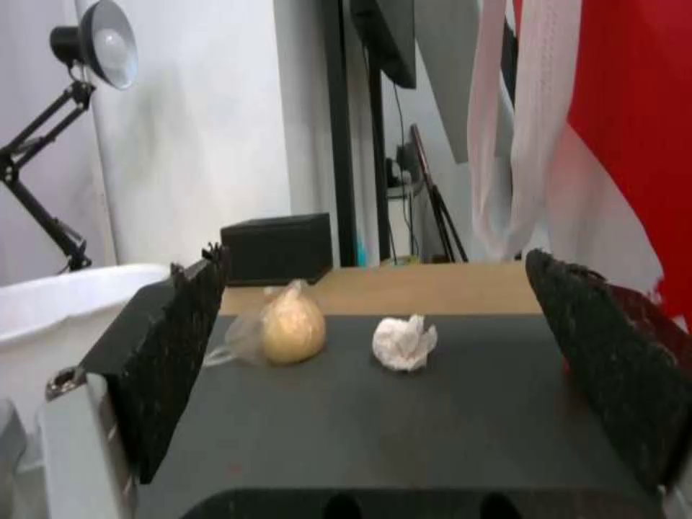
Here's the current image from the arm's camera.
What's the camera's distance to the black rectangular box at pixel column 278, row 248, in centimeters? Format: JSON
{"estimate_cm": 66.9}

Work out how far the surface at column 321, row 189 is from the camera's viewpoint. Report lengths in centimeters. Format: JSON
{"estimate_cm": 97.2}

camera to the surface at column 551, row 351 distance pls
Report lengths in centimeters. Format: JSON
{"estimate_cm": 35.3}

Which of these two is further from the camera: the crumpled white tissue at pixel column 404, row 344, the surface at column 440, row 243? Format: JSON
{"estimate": "surface at column 440, row 243"}

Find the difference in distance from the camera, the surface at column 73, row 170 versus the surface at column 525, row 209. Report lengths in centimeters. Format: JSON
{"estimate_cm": 74.0}

